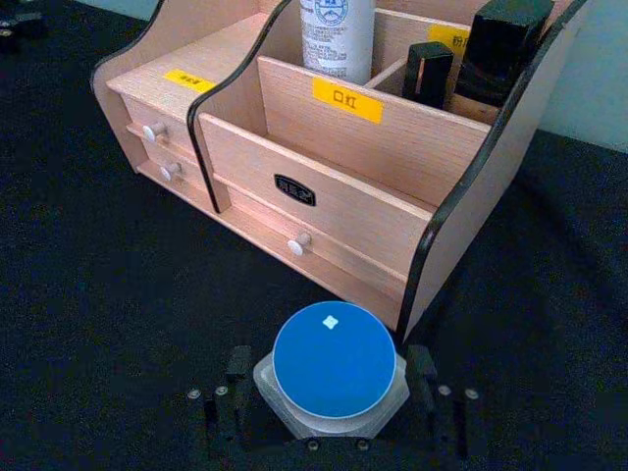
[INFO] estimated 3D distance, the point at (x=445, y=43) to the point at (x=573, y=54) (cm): 17
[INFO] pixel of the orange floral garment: no orange floral garment visible
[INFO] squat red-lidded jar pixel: no squat red-lidded jar visible
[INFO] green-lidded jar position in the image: not visible
